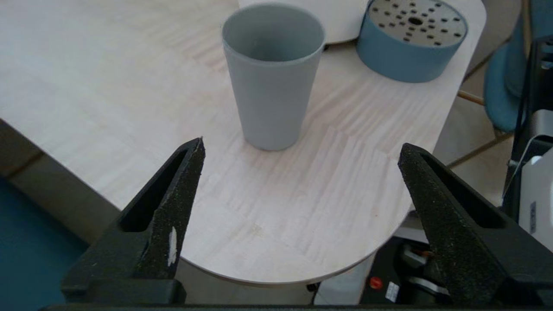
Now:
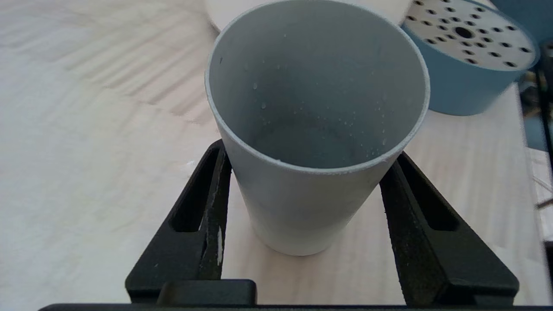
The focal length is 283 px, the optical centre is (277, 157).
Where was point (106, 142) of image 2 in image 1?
[165, 77]
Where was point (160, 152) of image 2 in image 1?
[195, 85]
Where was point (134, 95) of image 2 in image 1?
[184, 53]
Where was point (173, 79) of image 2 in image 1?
[210, 45]
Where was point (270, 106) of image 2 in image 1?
[248, 50]
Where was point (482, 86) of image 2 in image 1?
[416, 58]
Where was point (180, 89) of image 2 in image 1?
[213, 51]
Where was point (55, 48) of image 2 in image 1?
[142, 23]
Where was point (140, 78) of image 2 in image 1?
[189, 43]
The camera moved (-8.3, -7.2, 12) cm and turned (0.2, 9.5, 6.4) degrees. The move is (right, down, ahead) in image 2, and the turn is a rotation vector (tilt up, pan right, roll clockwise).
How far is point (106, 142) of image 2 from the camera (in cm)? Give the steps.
Match in image 1: (165, 77)
Lens distortion: small
Without the rotation = (165, 77) rotated by (-0.2, -9.5, -6.4) degrees = (97, 88)
Parallax in y = 88 - 142 = -54 px
Pixels from centre = 88 - 157 = -69 px
Depth = (focal length · move down - pixels from centre · move ahead) / parallax = (283 · (-7.2) - (-69) · 12) / (-54) = (-2037.6 - (-828)) / (-54) = -1209.6 / (-54) = 22.4 cm
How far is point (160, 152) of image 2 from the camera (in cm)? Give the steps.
Match in image 1: (195, 85)
Lens distortion: small
Without the rotation = (195, 85) rotated by (-0.2, -9.5, -6.4) degrees = (133, 94)
Parallax in y = 94 - 152 = -58 px
Pixels from centre = 94 - 157 = -63 px
Depth = (focal length · move down - pixels from centre · move ahead) / parallax = (283 · (-7.2) - (-63) · 12) / (-58) = (-2037.6 - (-756)) / (-58) = -1281.6 / (-58) = 22.1 cm
